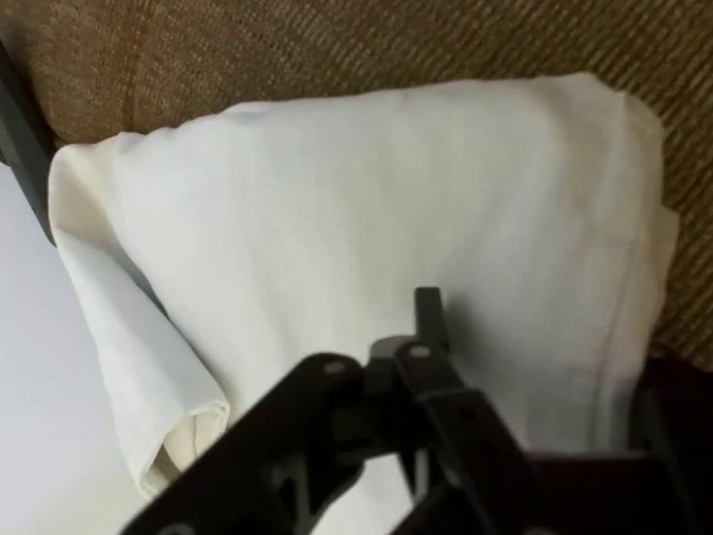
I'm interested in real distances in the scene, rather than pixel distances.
Query: The spot at <384, 482> is how far from the spot at <354, 278>?
Result: Straight line: 6.8 cm.
Query: Find the distance between the spot at <430, 519> and the camera.
Result: 8.2 cm, roughly.
Query: Determine whether the spot at <609, 44> is located at a distance greater than 9 cm from the camera. True or false?
Result: true
Query: What depth does the camera see the spot at <384, 482> at?
Result: Its depth is about 18.6 cm.
